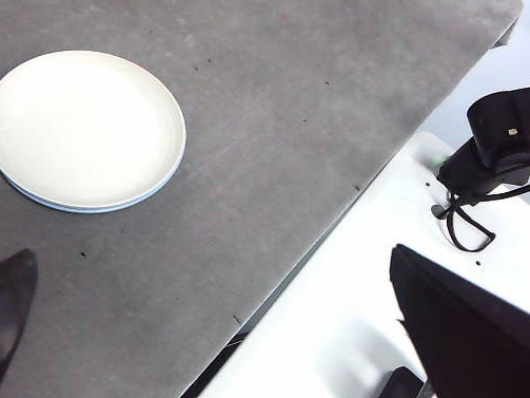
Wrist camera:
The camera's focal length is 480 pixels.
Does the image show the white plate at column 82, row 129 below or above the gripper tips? above
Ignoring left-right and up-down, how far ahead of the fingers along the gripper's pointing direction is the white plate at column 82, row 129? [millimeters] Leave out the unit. 392
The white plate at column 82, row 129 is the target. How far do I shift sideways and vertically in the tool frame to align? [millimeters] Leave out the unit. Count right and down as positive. -146, 96
